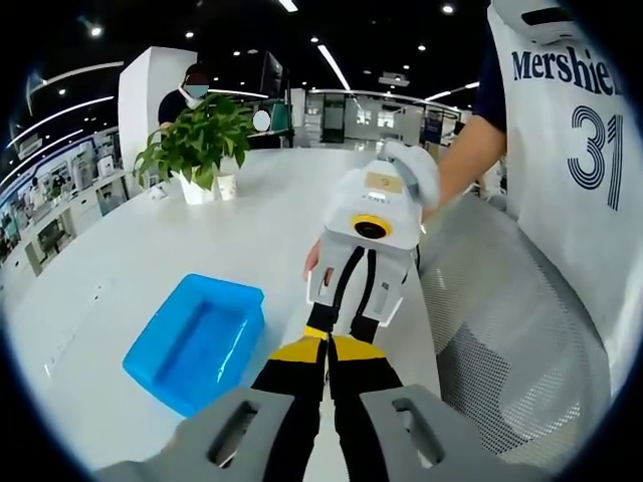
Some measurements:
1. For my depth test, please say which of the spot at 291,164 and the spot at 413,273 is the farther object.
My answer is the spot at 291,164.
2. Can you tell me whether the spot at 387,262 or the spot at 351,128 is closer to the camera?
That's the spot at 387,262.
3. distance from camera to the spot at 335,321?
Looks like 17.2 centimeters.
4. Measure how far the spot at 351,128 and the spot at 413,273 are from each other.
The distance is about 590.7 centimeters.
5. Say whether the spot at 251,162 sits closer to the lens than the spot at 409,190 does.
no
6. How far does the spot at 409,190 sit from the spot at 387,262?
Roughly 6.8 centimeters.
